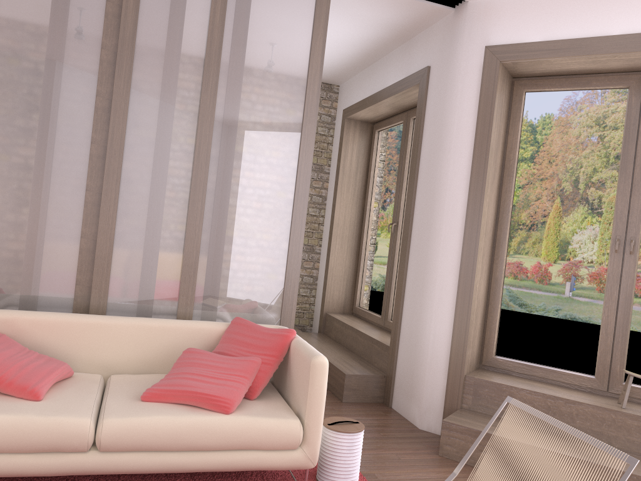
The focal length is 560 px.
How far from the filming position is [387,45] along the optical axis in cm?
529

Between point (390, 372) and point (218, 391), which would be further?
point (390, 372)

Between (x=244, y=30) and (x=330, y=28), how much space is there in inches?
60.9

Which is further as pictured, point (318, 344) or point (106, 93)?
point (318, 344)

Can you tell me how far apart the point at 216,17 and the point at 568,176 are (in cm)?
272

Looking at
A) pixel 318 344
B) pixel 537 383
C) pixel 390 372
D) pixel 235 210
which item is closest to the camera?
pixel 235 210

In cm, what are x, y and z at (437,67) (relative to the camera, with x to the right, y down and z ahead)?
(95, -141, 453)

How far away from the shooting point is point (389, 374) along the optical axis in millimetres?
4725

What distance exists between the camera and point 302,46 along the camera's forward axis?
382cm

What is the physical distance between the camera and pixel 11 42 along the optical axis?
132 inches

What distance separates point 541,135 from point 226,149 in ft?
7.74

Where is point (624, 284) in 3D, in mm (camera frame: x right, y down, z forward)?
(2104, 305, 3842)

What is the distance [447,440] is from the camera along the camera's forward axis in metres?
3.67

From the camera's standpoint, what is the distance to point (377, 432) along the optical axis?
13.2ft

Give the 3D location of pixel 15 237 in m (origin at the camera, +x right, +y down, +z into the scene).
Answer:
(-1.87, -0.02, 3.41)

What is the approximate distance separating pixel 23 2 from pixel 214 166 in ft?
4.88

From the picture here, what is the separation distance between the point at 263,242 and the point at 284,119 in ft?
2.80

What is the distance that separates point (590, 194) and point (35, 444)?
3.76 m

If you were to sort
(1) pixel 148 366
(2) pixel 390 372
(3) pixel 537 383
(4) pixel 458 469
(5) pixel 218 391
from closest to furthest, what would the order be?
(4) pixel 458 469, (5) pixel 218 391, (1) pixel 148 366, (3) pixel 537 383, (2) pixel 390 372

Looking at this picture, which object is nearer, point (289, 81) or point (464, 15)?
point (289, 81)

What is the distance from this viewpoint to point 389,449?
12.2ft

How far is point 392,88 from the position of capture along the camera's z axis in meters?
5.28

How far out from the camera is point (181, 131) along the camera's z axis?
3640 mm
